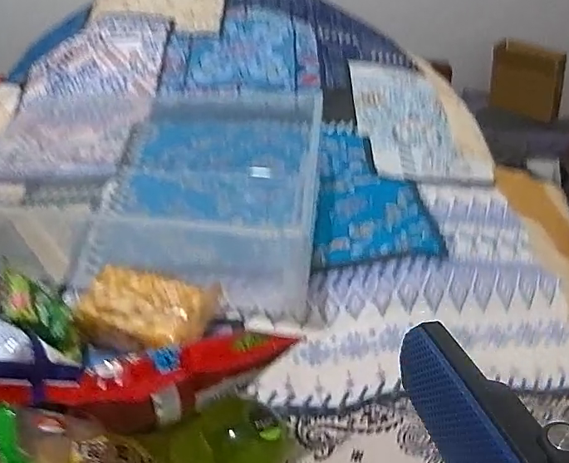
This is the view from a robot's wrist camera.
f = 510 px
Q: pixel <206, 106> or pixel <443, 250> nearer to camera
A: pixel <443, 250>
Q: For pixel <144, 443> and pixel <252, 317>, which is farther from the camera?
A: pixel <252, 317>
Q: Can you tell if pixel <474, 105> is more than 570 mm away from the camera? Answer yes or no.
A: Yes
Q: Could you estimate how far pixel <189, 52> is from the camera (millimetres)? Number only.
A: 601
Q: Calculate the distance from pixel <367, 68> to pixel <443, 250>. Give it in millimetres. Number only.
A: 343
